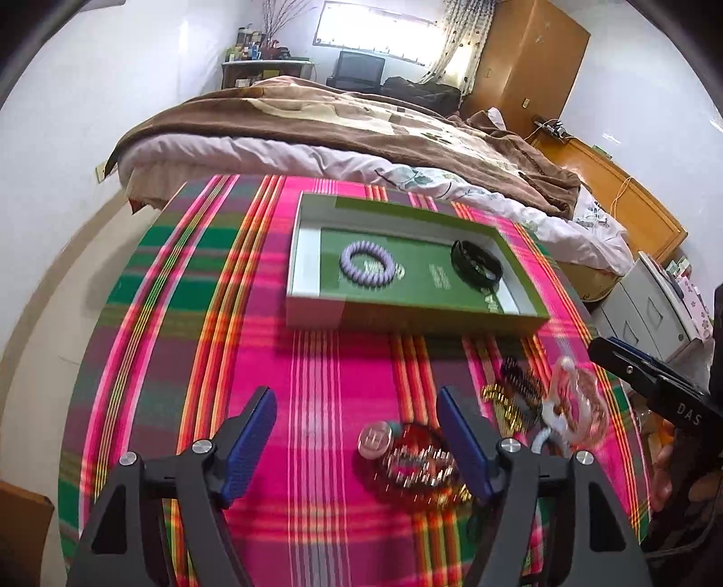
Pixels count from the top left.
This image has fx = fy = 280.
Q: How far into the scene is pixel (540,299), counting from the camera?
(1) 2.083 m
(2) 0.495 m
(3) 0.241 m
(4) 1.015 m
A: 3
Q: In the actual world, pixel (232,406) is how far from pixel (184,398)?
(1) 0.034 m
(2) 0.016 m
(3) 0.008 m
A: 1
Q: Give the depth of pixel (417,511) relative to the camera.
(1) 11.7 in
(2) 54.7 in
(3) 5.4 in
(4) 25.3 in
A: 3
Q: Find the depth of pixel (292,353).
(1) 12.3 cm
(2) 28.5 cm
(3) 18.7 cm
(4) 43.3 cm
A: 3
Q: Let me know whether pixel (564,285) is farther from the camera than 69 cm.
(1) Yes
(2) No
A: 2
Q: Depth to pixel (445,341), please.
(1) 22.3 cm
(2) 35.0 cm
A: 1
